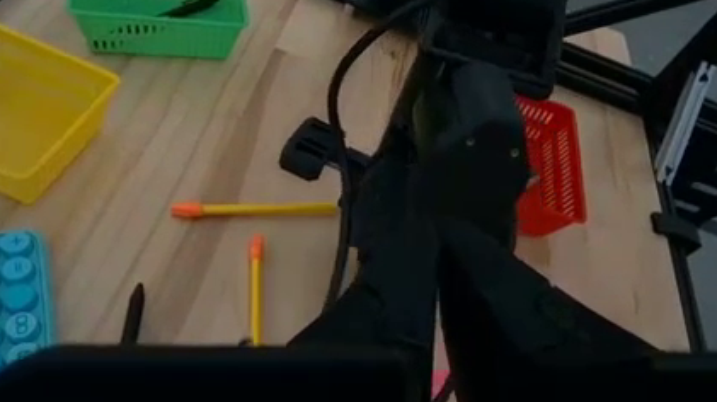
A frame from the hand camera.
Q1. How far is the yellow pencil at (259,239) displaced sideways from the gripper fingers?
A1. 11.9 centimetres left

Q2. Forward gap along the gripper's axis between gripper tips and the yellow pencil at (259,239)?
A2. 29.7 centimetres

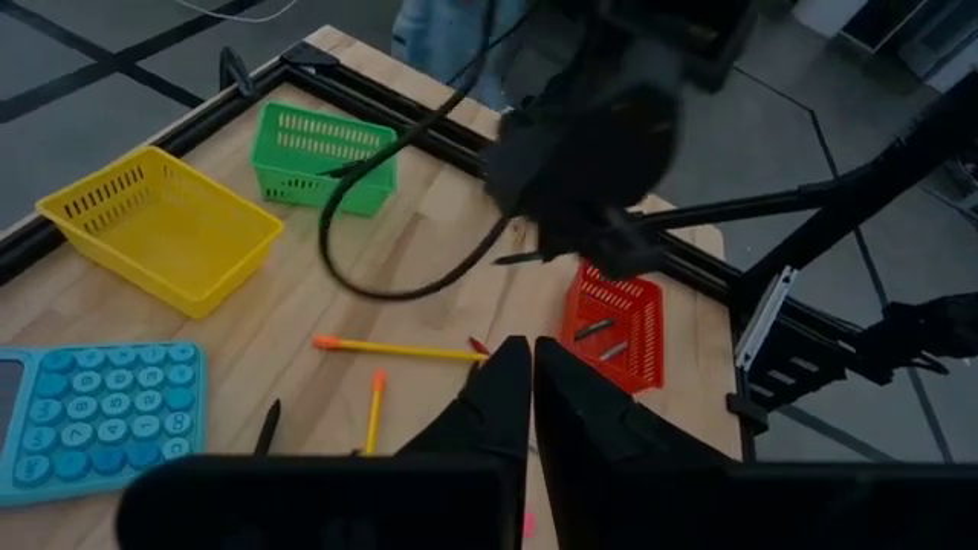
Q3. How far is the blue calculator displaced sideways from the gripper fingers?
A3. 28.8 centimetres left

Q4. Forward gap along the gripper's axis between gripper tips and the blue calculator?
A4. 19.8 centimetres

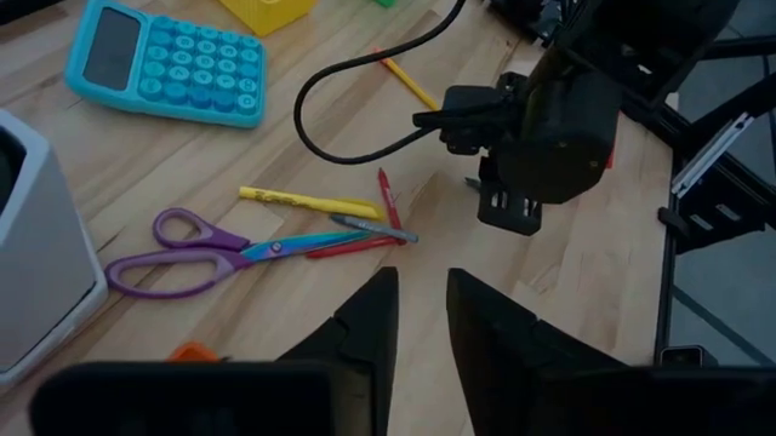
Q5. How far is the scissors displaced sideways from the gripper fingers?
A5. 15.0 centimetres left

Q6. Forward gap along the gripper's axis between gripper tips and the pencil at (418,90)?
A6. 42.2 centimetres

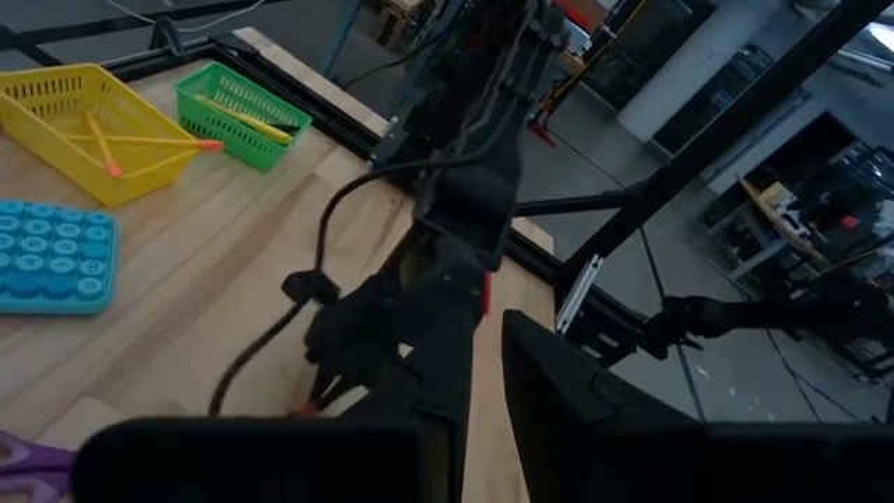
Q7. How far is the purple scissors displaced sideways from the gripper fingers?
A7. 28.2 centimetres left

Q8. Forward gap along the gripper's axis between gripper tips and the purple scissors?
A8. 13.2 centimetres

